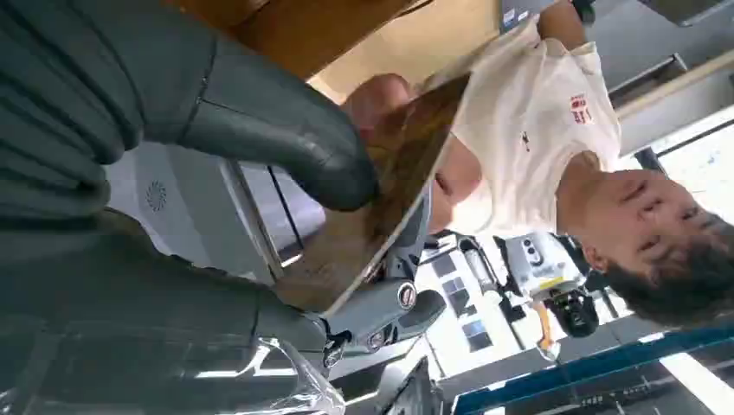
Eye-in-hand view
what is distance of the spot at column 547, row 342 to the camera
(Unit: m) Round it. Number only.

1.79

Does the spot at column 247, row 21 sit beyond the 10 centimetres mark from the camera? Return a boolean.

true

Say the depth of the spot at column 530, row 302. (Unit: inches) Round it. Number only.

71

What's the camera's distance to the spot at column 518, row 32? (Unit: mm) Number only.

630

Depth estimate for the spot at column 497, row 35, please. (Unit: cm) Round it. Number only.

64

